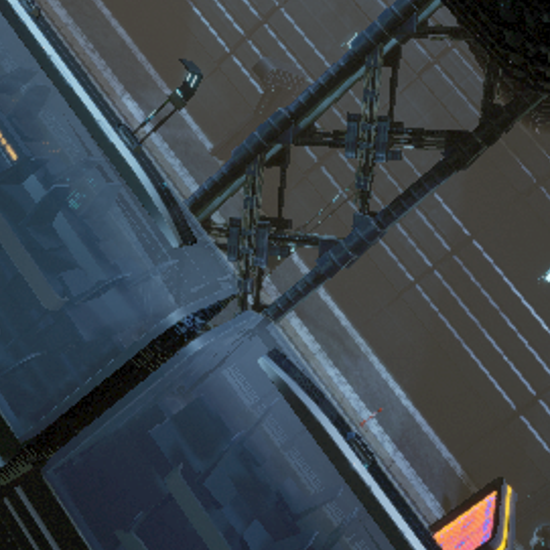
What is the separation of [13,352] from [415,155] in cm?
1687

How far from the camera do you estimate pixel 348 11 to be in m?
24.2

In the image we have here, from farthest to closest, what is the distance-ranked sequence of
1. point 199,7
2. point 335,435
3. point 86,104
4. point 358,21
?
point 199,7, point 358,21, point 86,104, point 335,435

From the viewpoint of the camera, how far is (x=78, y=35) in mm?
24198

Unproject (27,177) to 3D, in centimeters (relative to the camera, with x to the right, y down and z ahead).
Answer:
(-360, -154, 1021)

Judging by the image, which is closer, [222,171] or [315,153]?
[222,171]

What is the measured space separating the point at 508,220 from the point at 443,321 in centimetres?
458

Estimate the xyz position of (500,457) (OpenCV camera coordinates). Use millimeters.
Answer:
(8569, 6688, 24960)

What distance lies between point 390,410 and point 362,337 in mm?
3302

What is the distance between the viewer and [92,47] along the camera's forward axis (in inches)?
963

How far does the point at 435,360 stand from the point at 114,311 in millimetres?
17056

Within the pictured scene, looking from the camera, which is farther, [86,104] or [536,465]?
[536,465]

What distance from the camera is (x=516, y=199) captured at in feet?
76.2

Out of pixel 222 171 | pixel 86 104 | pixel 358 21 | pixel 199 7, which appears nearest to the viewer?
pixel 86 104

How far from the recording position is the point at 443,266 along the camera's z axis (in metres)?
24.3

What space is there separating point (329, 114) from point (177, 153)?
599 cm

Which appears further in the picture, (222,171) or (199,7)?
(199,7)

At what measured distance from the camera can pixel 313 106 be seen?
38.4 ft

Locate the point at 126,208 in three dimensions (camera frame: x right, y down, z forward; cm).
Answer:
(-373, -188, 1761)

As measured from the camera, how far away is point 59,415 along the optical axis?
9376mm

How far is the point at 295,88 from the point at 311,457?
13.7 meters

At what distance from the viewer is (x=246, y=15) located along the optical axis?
1010 inches

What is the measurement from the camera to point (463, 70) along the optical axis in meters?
22.7
